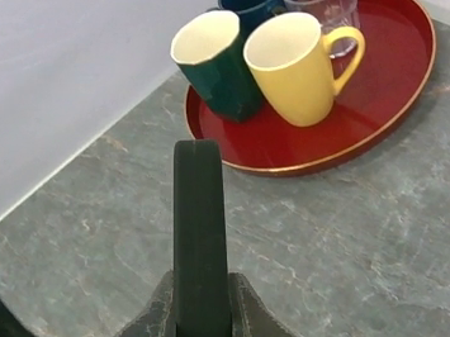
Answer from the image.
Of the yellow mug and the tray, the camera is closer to the yellow mug.
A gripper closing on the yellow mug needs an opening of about one hundred fourteen millimetres.
